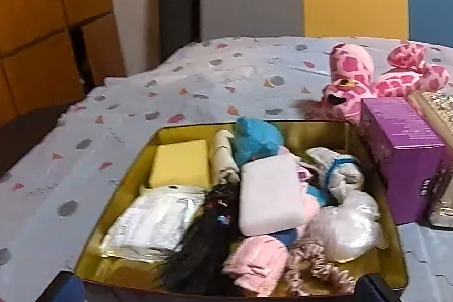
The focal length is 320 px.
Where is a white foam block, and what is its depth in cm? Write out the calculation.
Location: (272, 192)
Edge pixels: (240, 198), (302, 191)
Size in pixels = sqrt((302 - 240)^2 + (198 - 191)^2) = 62 px
Actual size ≈ 5.9 cm
Depth = focal length * actual size / size in pixels = 320 * 5.9 / 62 = 30.5 cm
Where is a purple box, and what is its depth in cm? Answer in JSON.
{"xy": [406, 150], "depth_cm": 27.0}
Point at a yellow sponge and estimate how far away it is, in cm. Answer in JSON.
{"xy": [184, 161], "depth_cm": 41.5}
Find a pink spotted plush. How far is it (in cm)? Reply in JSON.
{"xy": [351, 64], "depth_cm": 43.6}
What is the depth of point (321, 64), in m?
0.732
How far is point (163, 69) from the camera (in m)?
0.846
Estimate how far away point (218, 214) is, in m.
0.319
